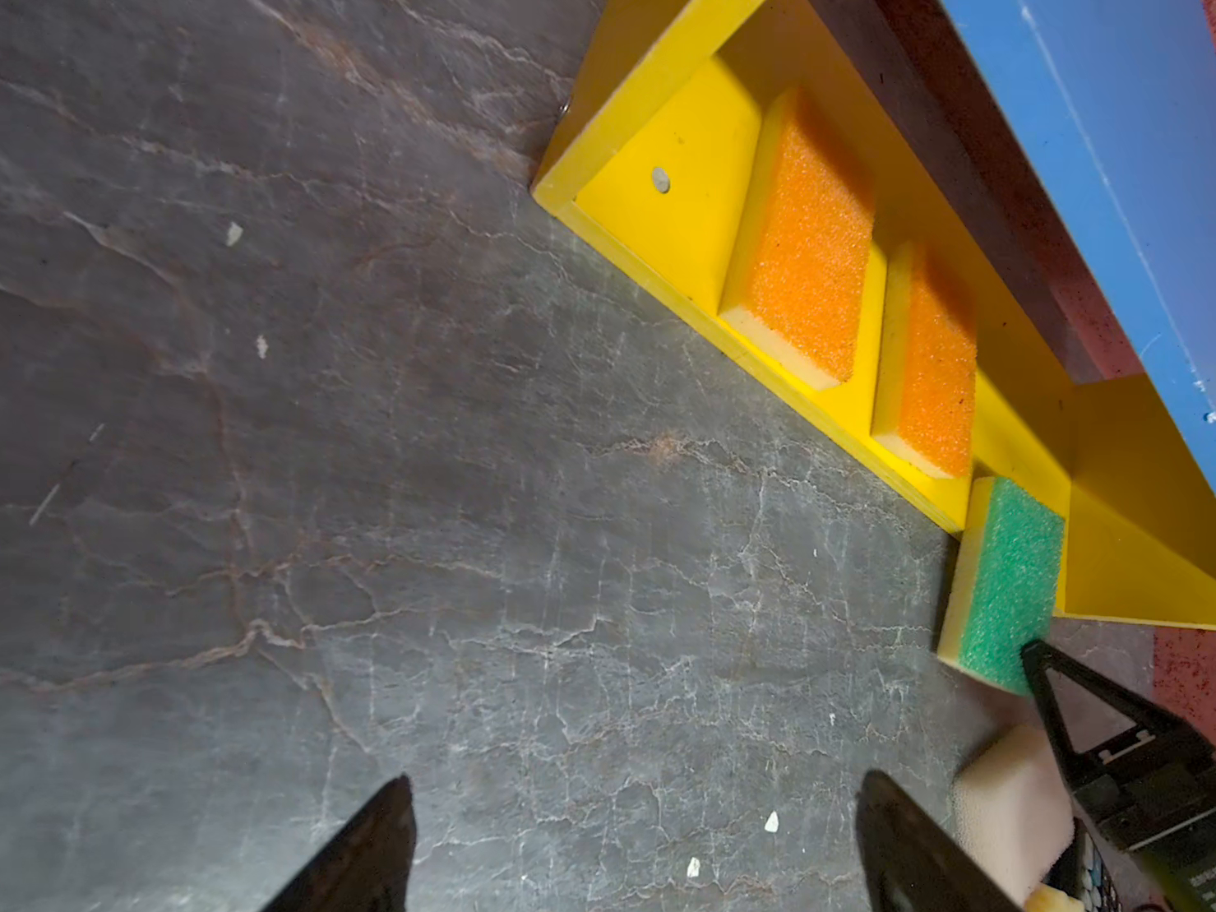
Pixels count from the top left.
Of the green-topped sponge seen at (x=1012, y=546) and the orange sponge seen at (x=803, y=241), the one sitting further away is the green-topped sponge.
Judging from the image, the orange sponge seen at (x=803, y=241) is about 115 mm long.
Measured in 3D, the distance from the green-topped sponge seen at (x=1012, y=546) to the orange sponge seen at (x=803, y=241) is 242 mm.
